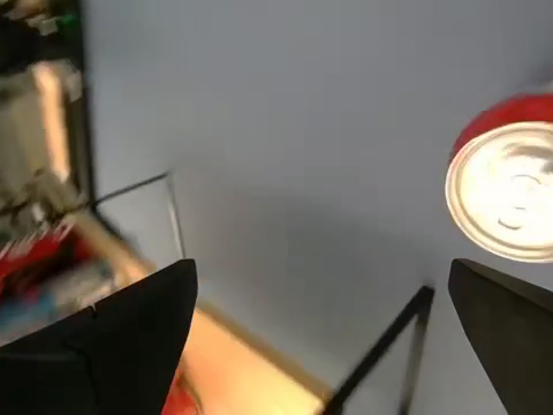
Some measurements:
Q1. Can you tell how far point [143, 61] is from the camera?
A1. Roughly 571 millimeters.

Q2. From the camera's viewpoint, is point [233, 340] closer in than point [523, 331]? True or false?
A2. False.

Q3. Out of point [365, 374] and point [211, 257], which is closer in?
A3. Point [365, 374].

